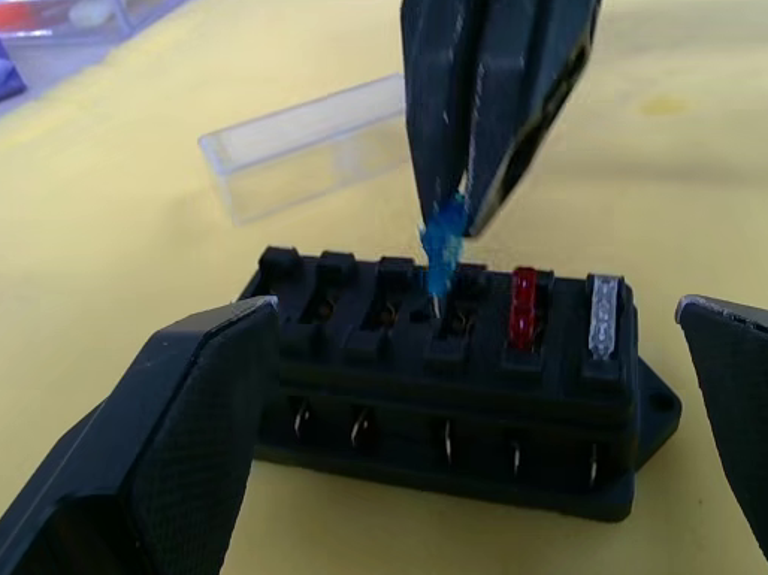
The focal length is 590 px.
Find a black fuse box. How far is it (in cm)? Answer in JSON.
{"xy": [404, 396], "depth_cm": 11.9}
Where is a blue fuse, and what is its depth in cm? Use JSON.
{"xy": [441, 239], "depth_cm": 10.8}
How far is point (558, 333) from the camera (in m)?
0.121
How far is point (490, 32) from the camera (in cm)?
9.8
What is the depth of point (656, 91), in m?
0.260
